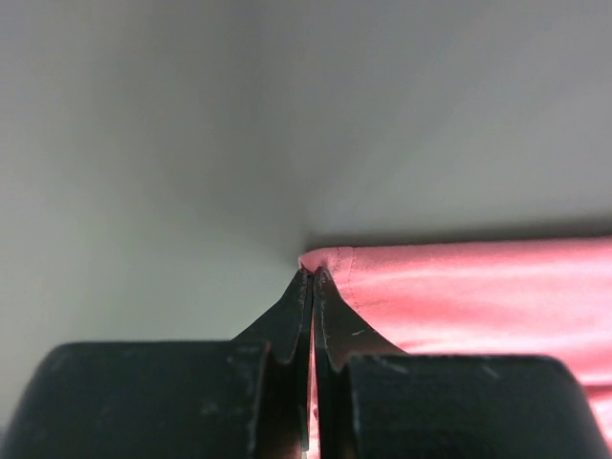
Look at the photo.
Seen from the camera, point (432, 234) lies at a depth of 6 inches.
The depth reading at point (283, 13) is 4 inches.
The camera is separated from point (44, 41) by 4 inches.
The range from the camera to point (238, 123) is 4 inches.
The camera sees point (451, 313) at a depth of 6 inches.
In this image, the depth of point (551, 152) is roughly 5 inches.
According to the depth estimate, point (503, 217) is 6 inches from the camera.
